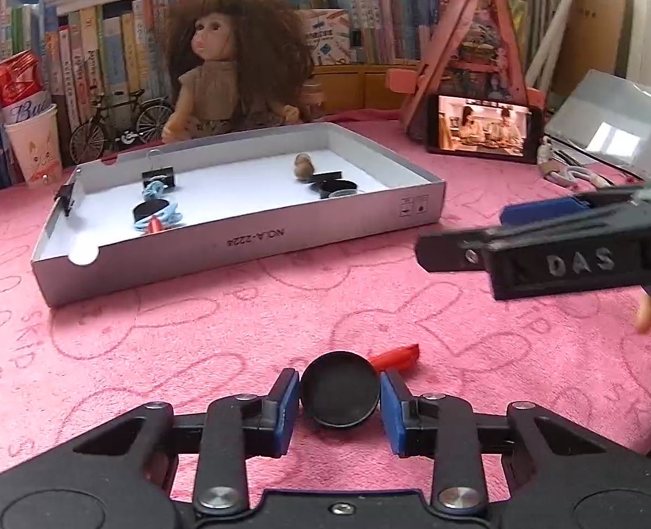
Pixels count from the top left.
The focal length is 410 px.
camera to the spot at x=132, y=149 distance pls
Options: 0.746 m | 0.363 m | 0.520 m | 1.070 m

0.520 m

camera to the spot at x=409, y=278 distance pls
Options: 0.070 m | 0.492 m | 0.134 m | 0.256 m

0.256 m

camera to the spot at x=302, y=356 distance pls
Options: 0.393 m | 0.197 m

0.197 m

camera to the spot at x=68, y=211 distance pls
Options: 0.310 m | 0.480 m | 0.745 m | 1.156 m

0.310 m

